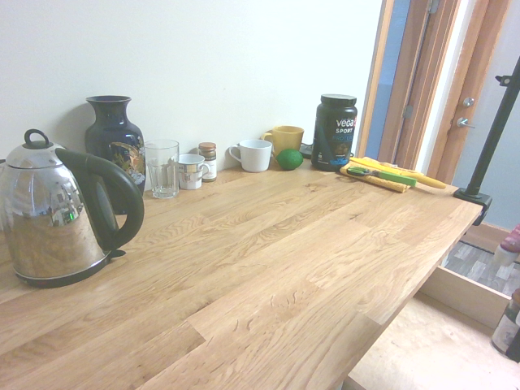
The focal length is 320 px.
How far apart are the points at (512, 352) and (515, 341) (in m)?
0.02
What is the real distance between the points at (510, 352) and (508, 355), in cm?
0.9
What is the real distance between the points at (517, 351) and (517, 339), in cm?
2.3
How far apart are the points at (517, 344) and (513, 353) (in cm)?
1.8
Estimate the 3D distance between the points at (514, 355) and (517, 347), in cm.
1.8
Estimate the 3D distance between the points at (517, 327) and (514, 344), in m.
0.10
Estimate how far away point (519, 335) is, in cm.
45.0
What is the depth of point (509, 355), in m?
0.47
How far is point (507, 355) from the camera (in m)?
0.48
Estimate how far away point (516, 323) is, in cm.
39.3
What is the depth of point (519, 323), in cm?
38.9
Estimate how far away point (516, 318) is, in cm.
39.2
